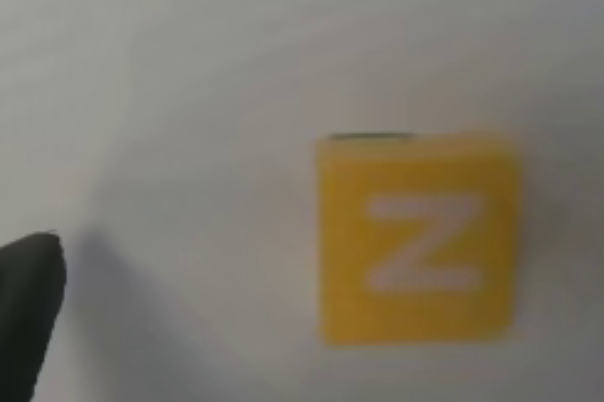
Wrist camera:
What gripper opening do I need for the block at (417, 193)? Say it as you would aloud.
=> three centimetres
If I'm looking through this camera, how far away is the block at (417, 193)? Say it as you would aloud.
=> twelve centimetres
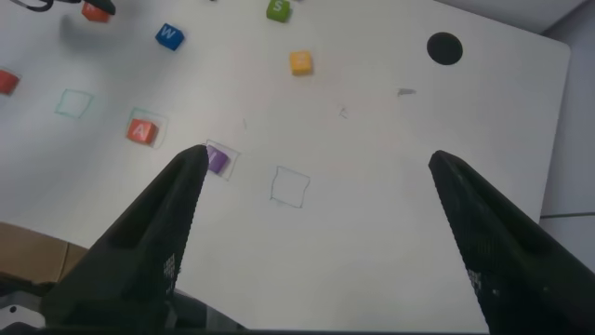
What gripper opening do I need for the square at (290, 181)? Say it as you would aloud.
=> five centimetres
If I'm looking through this camera, how far away is the square at (290, 181)? Say it as you would aloud.
=> forty-four centimetres
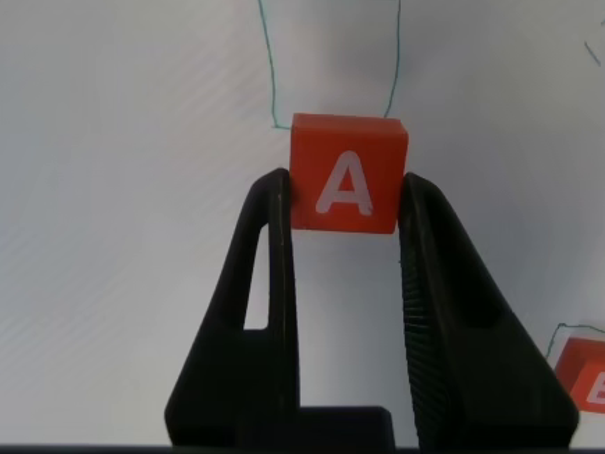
If I'm looking through this camera, how far away is the block at (347, 148)? Say it as you would aloud.
=> eleven centimetres
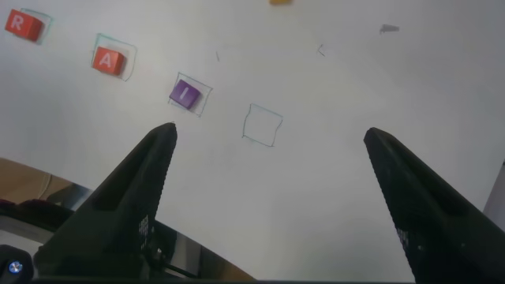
If I'm looking through this camera, how far away is the block at (24, 24)? Say it as you would aloud.
=> thirty-four centimetres
